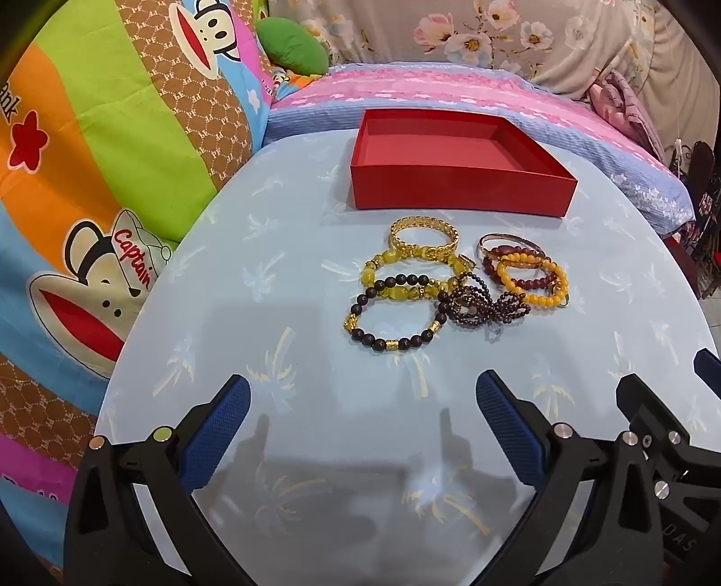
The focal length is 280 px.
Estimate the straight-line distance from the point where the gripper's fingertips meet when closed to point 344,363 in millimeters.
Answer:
43

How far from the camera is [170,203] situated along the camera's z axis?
0.907 feet

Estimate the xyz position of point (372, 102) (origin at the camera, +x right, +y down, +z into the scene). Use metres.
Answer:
(0.024, -0.385, 0.466)

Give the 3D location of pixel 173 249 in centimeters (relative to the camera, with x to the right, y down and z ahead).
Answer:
(-25.0, -5.9, 30.6)

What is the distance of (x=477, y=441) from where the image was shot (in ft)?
0.431

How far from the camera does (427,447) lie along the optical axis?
0.133 metres

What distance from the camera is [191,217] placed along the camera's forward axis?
31.1cm

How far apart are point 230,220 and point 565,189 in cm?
37.4

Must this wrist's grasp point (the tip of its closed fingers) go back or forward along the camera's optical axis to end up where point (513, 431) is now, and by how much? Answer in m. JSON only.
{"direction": "back", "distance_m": 0.055}

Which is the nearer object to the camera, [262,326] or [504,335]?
[504,335]

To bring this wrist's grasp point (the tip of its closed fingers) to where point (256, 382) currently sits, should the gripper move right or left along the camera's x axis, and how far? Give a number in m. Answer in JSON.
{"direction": "left", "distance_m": 0.068}

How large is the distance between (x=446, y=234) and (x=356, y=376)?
0.151 metres

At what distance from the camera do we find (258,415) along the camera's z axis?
152 mm

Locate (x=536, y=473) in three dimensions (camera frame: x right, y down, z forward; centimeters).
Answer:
(5.1, 5.3, 5.6)

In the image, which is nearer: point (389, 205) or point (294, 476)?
point (294, 476)

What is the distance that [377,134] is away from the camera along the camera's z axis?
412mm

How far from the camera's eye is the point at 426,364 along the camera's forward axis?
0.545ft

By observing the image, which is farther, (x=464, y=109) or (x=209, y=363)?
(x=464, y=109)

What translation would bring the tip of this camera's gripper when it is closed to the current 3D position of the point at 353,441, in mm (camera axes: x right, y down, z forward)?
(-4, 49, 9)

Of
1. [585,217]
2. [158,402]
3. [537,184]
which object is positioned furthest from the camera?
[585,217]

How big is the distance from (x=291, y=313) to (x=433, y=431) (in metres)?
0.127

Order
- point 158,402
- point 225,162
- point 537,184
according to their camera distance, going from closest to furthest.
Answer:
1. point 158,402
2. point 537,184
3. point 225,162

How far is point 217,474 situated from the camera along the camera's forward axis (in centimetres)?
12.6

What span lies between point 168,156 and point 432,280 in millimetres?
345

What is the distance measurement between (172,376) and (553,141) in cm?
72.1

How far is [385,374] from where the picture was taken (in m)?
0.164

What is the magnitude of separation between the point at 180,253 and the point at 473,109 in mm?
569
